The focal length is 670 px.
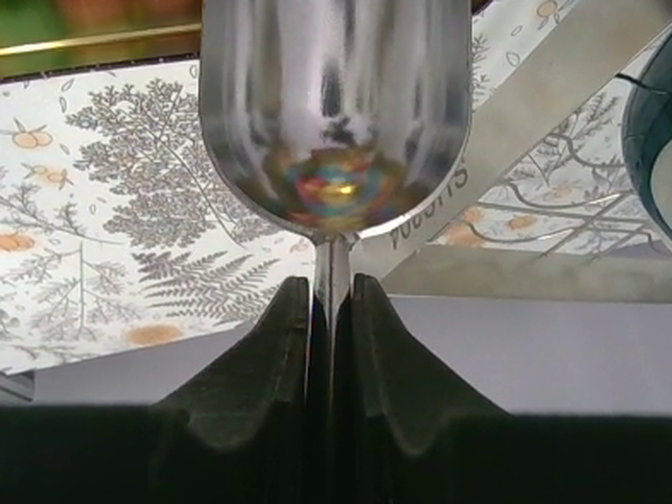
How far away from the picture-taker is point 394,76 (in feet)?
0.351

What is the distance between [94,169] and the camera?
0.302 meters

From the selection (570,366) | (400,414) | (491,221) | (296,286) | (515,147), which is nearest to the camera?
(400,414)

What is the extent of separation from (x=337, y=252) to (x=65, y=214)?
0.252 meters

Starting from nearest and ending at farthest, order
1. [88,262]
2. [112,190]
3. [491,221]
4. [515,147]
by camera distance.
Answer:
1. [515,147]
2. [112,190]
3. [88,262]
4. [491,221]

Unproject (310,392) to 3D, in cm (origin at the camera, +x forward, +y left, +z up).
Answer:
(9.5, 0.4, -1.9)

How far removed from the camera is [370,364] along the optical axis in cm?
9.3

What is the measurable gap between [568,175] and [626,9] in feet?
0.712

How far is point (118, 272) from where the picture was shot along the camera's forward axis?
0.401 m

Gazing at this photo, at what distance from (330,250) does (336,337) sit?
18 mm

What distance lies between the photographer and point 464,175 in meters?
0.253

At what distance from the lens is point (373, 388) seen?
3.32 inches

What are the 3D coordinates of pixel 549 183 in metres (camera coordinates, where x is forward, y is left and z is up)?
(0.394, -0.126, 0.041)

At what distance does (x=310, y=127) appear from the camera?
0.353ft

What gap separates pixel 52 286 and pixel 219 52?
33.5 cm

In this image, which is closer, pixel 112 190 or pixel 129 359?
pixel 112 190

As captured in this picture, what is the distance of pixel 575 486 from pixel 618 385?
1.784 feet

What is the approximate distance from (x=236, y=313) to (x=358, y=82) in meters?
0.405

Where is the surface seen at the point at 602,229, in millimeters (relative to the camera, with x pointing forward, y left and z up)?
(432, -172, 15)

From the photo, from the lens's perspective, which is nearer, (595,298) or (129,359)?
(595,298)

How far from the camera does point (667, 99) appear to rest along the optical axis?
0.649ft

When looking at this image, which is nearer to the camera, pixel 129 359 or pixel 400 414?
pixel 400 414

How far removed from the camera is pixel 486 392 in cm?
53.5
